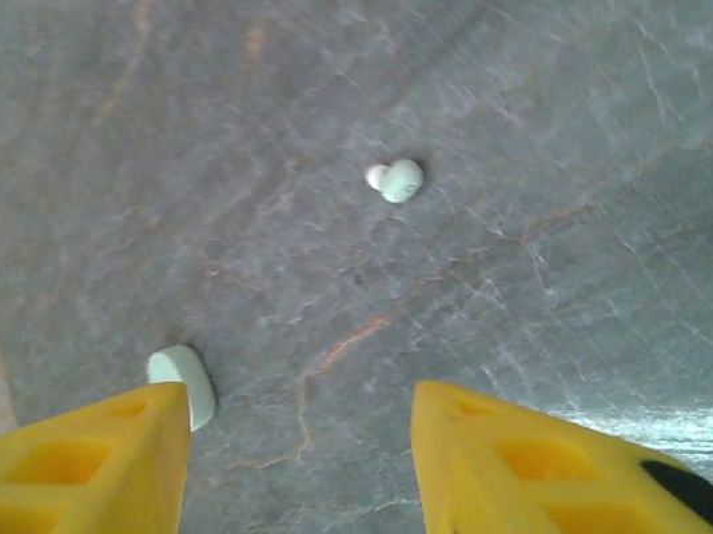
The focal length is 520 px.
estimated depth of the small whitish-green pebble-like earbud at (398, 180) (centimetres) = 24
